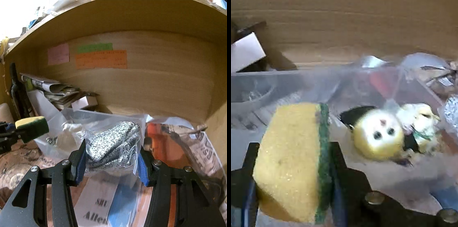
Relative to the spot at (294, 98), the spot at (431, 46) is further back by 162 mm.
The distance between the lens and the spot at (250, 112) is 293 mm.
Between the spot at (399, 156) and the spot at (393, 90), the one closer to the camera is the spot at (399, 156).
